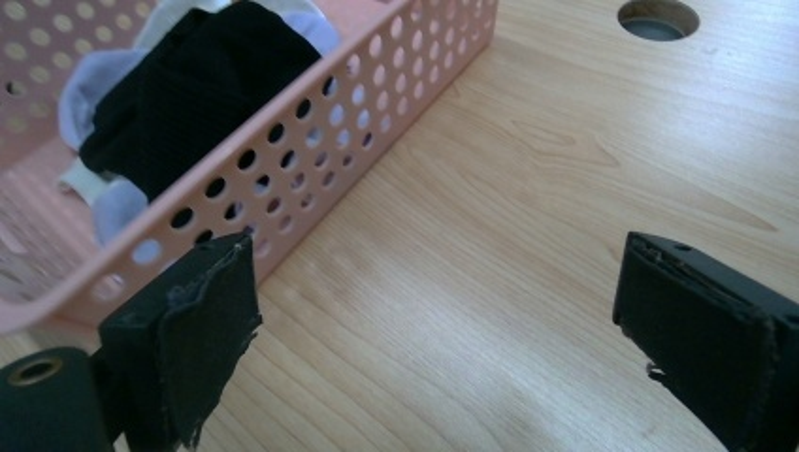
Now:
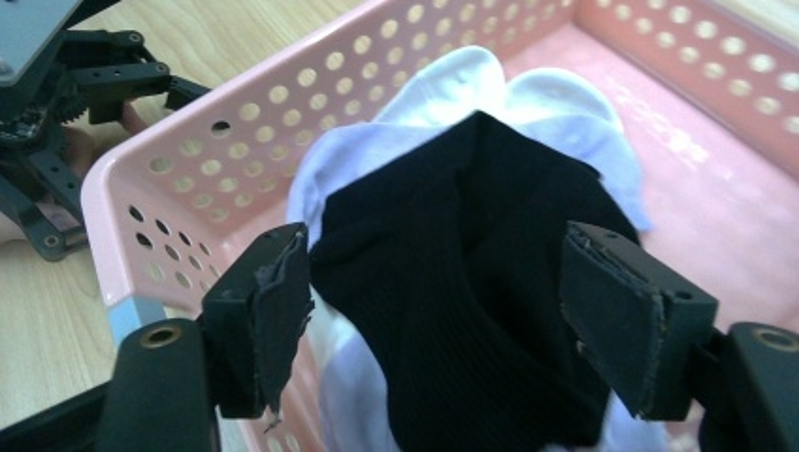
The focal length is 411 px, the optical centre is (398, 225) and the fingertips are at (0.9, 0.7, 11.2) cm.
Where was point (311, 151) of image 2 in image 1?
[75, 73]
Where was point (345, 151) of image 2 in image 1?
[108, 72]
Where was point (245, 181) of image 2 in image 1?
[12, 105]
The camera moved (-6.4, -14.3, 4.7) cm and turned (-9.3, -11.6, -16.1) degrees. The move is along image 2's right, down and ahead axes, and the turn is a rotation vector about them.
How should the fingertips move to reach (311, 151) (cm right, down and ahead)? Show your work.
Same point in image 1: (75, 73)
Lens distortion: small
Corrected for the turn = (75, 73) rotated by (9.3, 11.6, 16.1) degrees = (230, -57)
Parallax in y = -57 - 151 = -208 px
Pixels from centre = -57 - 225 = -282 px
Depth = (focal length * move down - pixels from centre * move ahead) / parallax = (411 * (-14.3) - (-282) * 4.7) / (-208) = (-5877.3 - (-1325.4)) / (-208) = -4551.9 / (-208) = 21.9 cm
Right of the camera = (x - centre x) * depth / focal length = (311 - 398) * 21.9 / 411 = -4.6 cm
Down from the camera = (y - centre y) * depth / focal length = (151 - 225) * 21.9 / 411 = -3.9 cm
Offset = (right, down, depth) - fingertips = (-4.6, -3.9, 21.9) - (0.9, 0.7, 11.2) = (-5.5, -4.6, 10.7) cm
Would the fingertips close on that exact spot? no
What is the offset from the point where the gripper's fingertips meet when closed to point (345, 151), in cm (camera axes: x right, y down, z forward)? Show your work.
Same point in image 1: (108, 72)
Lens distortion: small
Corrected for the turn = (108, 72) rotated by (9.3, 11.6, 16.1) degrees = (258, -52)
Parallax in y = -52 - 151 = -203 px
Pixels from centre = -52 - 225 = -277 px
Depth = (focal length * move down - pixels from centre * move ahead) / parallax = (411 * (-14.3) - (-277) * 4.7) / (-203) = (-5877.3 - (-1301.9)) / (-203) = -4575.4 / (-203) = 22.5 cm
Right of the camera = (x - centre x) * depth / focal length = (345 - 398) * 22.5 / 411 = -2.9 cm
Down from the camera = (y - centre y) * depth / focal length = (151 - 225) * 22.5 / 411 = -4.1 cm
Offset = (right, down, depth) - fingertips = (-2.9, -4.1, 22.5) - (0.9, 0.7, 11.2) = (-3.8, -4.8, 11.3) cm
Would the fingertips close on that exact spot? no
